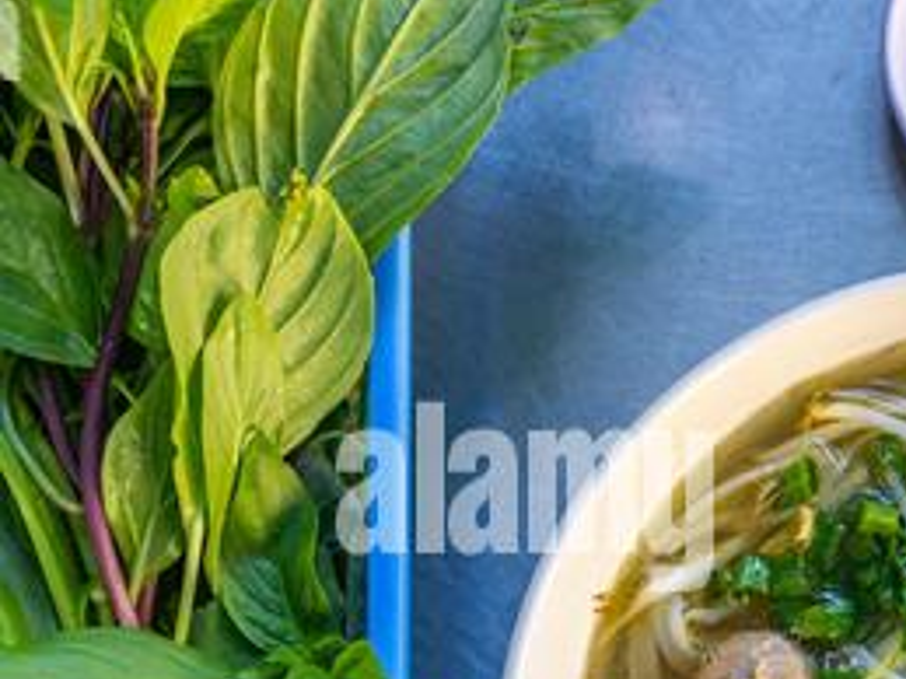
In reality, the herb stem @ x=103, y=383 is 0.4 cm wide.
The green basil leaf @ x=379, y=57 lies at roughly 49.6 cm from the camera.
